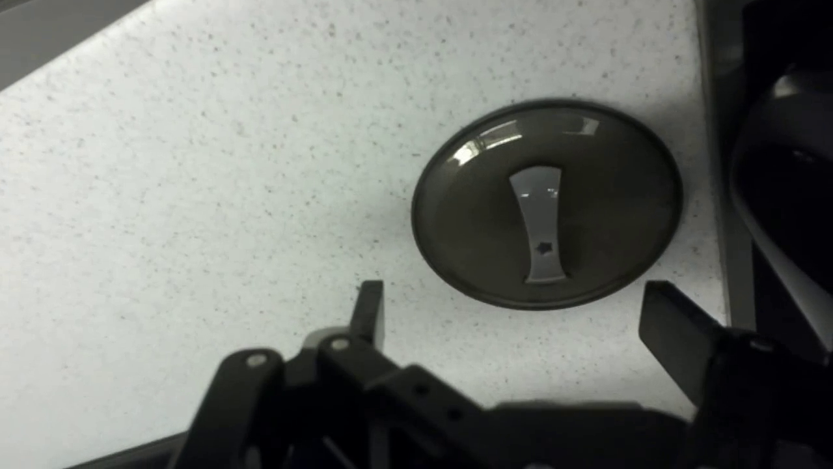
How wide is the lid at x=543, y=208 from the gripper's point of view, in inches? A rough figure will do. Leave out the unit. 4
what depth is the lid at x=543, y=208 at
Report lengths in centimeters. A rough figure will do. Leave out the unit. 19
